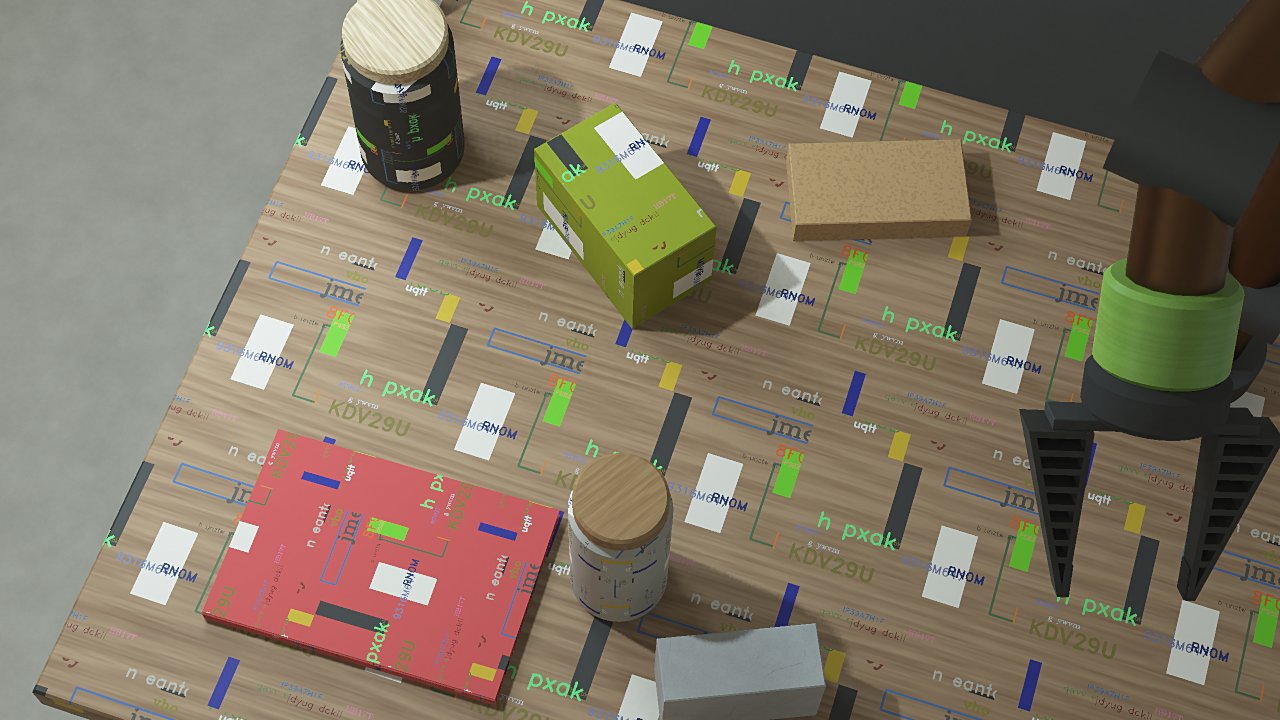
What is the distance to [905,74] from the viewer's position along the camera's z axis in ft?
6.829

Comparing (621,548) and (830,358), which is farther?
(830,358)

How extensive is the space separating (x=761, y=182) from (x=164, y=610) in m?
0.522

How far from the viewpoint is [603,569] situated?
1242mm

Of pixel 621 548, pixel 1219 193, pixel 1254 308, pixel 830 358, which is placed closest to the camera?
pixel 1219 193

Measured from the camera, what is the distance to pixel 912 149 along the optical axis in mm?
1469

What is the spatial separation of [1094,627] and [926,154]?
1.192ft

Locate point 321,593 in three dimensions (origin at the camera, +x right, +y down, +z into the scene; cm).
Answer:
(-20.9, 15.3, 132.6)

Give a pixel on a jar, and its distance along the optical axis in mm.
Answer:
[619, 536], 1205 mm

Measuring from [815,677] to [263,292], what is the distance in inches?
19.09

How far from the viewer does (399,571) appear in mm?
1334

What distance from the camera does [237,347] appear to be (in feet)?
4.644

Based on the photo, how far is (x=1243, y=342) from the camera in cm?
135.4

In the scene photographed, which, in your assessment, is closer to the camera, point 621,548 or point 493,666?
point 621,548

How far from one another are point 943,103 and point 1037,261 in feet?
0.483

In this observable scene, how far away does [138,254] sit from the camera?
2242 millimetres

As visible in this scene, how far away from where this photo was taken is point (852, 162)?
1463mm

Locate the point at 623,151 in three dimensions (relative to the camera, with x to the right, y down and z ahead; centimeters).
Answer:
(-1.1, -14.4, 139.9)

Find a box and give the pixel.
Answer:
(877, 190)
